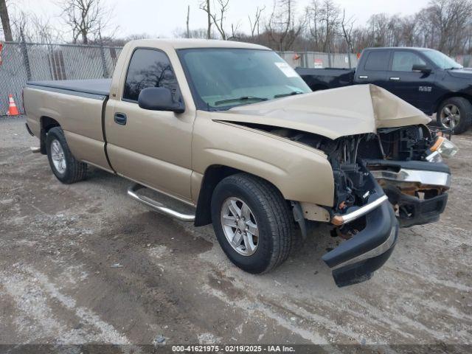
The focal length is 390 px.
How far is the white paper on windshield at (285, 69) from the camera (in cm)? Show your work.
Edges: (274, 62), (299, 76)
Real size ≈ 31.3 cm
Size in the image = sqrt((299 - 274)^2 + (76 - 62)^2) = 29 px
Distance = focal length * real size / size in the image = 390 * 31.3 / 29 = 420.9 cm
